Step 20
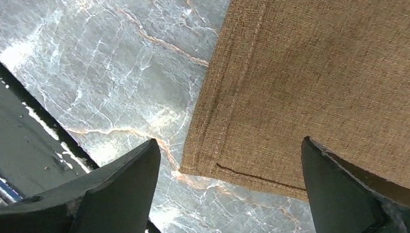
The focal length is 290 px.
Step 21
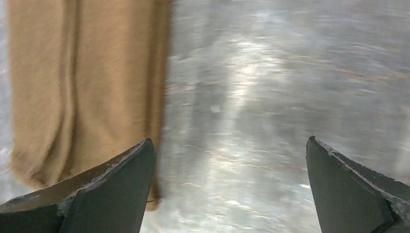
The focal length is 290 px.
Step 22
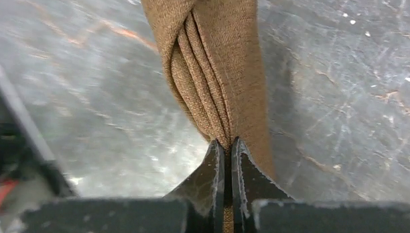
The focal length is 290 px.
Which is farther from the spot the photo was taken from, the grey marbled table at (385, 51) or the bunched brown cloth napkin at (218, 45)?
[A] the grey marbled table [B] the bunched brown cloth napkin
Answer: [A] the grey marbled table
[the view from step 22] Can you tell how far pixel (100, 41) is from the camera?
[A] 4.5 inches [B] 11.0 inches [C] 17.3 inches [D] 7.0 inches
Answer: [B] 11.0 inches
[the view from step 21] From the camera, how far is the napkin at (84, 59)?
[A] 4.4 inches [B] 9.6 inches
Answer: [B] 9.6 inches
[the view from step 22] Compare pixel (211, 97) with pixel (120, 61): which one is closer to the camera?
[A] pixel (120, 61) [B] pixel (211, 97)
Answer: [B] pixel (211, 97)
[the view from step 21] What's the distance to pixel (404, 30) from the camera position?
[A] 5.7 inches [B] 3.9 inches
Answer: [A] 5.7 inches
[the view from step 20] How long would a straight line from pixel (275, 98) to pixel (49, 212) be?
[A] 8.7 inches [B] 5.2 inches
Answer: [B] 5.2 inches
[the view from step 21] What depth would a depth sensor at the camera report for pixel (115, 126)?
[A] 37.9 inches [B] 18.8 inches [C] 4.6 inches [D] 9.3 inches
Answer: [D] 9.3 inches
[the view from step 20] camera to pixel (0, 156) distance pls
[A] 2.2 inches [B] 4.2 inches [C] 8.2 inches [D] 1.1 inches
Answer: [C] 8.2 inches
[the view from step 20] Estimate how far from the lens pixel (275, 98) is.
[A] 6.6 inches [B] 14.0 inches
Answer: [A] 6.6 inches
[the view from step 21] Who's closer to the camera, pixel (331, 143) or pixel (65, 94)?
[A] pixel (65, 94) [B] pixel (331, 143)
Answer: [B] pixel (331, 143)
